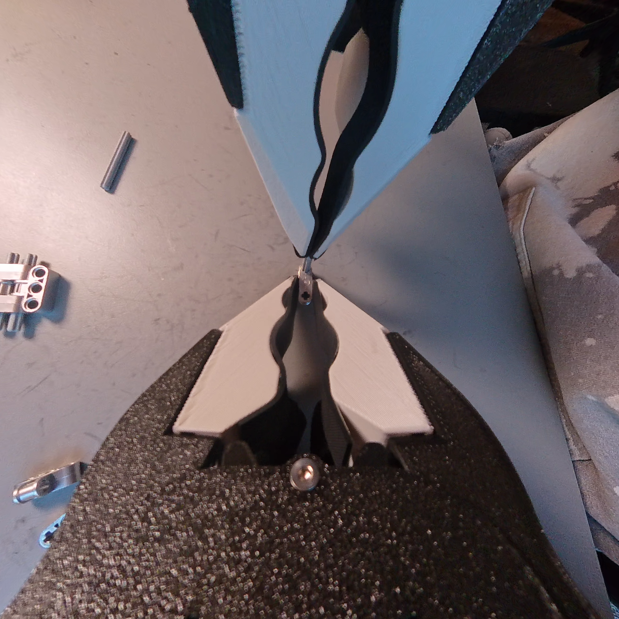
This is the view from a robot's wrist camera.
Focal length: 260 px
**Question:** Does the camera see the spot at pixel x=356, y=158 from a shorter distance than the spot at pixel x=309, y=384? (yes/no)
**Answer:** yes

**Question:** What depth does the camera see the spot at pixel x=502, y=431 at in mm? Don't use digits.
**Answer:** one hundred fifty-two millimetres

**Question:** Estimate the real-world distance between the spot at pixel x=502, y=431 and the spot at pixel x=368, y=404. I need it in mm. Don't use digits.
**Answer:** one hundred thirty-five millimetres

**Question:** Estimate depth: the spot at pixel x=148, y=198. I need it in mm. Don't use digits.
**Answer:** one hundred fifty-three millimetres

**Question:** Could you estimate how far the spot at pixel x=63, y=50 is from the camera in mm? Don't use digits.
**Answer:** one hundred sixty-six millimetres

